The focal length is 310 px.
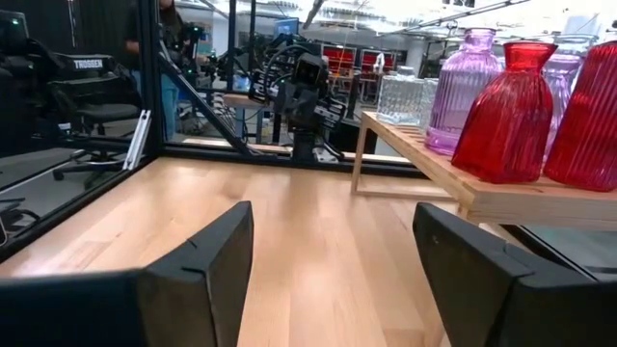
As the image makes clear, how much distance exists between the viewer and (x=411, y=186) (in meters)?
0.722

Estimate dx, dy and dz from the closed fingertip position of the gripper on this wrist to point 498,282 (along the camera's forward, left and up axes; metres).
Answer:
(-0.040, -0.032, -0.006)

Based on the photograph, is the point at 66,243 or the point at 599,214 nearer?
the point at 599,214

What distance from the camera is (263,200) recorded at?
1.844ft

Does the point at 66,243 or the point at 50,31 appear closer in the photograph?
the point at 66,243

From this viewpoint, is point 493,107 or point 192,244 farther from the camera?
point 493,107

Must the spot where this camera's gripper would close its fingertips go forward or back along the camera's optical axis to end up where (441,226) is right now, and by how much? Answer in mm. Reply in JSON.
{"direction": "back", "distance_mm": 19}

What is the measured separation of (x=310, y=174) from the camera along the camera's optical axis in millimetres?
714

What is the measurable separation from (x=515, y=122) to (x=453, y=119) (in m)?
0.089

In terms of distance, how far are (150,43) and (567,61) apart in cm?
71.2

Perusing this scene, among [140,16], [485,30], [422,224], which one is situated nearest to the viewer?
[422,224]

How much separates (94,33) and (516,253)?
4.039 m

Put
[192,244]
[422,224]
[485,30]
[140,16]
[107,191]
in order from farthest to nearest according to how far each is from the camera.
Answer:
[140,16], [107,191], [485,30], [422,224], [192,244]

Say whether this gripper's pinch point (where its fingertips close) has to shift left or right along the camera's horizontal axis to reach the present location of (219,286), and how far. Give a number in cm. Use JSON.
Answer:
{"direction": "left", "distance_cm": 2.9}

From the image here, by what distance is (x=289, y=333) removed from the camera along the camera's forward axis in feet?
0.940

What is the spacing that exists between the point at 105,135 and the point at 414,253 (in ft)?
2.525

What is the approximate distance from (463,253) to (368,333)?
25.5 cm

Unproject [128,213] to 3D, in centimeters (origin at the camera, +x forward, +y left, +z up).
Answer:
(46.2, 26.5, -6.3)

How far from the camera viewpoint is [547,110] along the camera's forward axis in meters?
0.253

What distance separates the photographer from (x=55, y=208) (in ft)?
1.486

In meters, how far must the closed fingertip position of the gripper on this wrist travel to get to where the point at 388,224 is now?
0.430

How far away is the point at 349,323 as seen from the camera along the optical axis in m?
0.306

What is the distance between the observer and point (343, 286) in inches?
13.97

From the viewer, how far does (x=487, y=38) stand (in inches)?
13.07

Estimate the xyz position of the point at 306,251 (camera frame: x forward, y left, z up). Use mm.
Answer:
(415, 1, -106)

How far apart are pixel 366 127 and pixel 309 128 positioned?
0.637 feet

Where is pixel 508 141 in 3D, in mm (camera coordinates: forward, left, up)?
(257, -167, 25)
